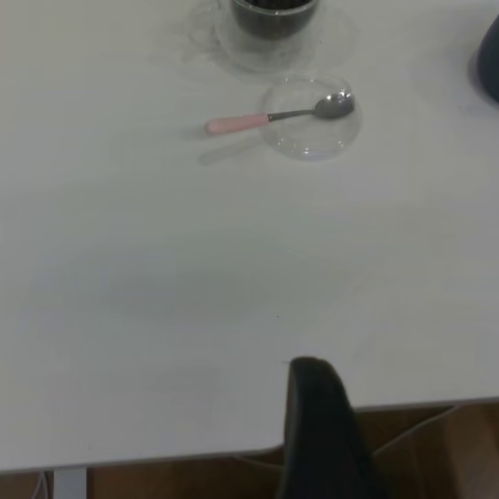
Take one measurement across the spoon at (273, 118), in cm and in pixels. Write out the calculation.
Actual size ≈ 13.2 cm
Opposite edges: (209, 133), (353, 101)
Size in pixels = √((353 - 209)² + (133 - 101)²) = 148 px
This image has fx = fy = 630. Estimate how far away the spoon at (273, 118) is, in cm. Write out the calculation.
Depth = focal length · actual size / size in pixels = 630 · 13.2 / 148 = 56.2 cm
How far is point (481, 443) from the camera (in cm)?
123.6
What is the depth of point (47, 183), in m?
0.55
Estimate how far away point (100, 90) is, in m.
0.59
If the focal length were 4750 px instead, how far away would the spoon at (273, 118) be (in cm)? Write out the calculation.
Depth = focal length · actual size / size in pixels = 4750 · 13.2 / 148 = 423.6 cm
